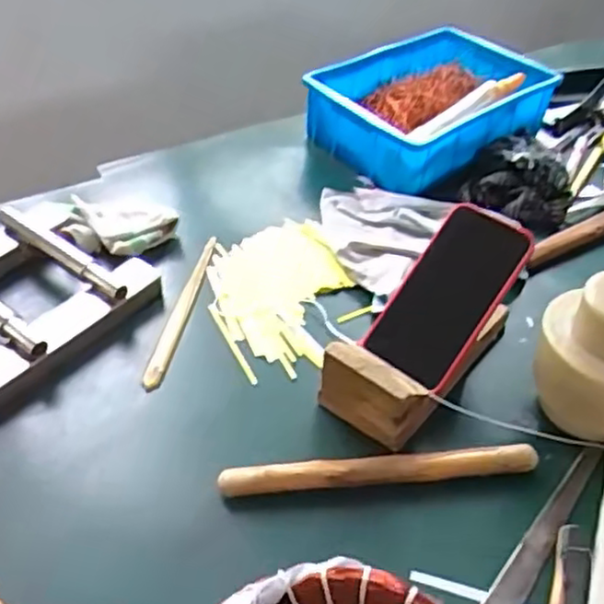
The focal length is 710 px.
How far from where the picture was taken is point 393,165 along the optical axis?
33.51 inches

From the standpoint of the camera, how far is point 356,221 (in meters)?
0.804

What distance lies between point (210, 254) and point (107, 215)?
0.115 meters

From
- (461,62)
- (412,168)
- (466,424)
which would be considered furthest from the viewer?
(461,62)

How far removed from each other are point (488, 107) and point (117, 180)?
477 millimetres

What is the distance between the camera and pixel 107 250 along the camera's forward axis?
28.06 inches

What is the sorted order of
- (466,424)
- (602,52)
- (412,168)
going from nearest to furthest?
(466,424) < (412,168) < (602,52)

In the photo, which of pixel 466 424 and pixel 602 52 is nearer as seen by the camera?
pixel 466 424

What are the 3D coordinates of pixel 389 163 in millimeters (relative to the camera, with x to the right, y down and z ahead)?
(106, -167, 853)

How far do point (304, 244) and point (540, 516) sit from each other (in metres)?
0.354

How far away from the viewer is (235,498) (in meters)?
0.540

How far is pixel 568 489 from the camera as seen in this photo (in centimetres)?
56.6

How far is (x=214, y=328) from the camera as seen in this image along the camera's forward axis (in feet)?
2.213

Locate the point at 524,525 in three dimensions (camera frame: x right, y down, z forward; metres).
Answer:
(0.169, 0.170, 0.544)

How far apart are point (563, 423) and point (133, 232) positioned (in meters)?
0.452

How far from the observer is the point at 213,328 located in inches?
26.63

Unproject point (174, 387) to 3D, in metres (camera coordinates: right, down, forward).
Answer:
(-0.112, 0.075, 0.617)

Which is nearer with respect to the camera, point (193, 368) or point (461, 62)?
point (193, 368)

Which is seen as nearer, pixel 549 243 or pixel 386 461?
pixel 386 461

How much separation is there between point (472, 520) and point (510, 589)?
0.057 meters

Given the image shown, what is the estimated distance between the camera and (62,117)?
1563 mm

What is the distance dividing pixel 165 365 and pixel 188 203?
0.352m

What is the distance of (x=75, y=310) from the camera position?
64.8 centimetres
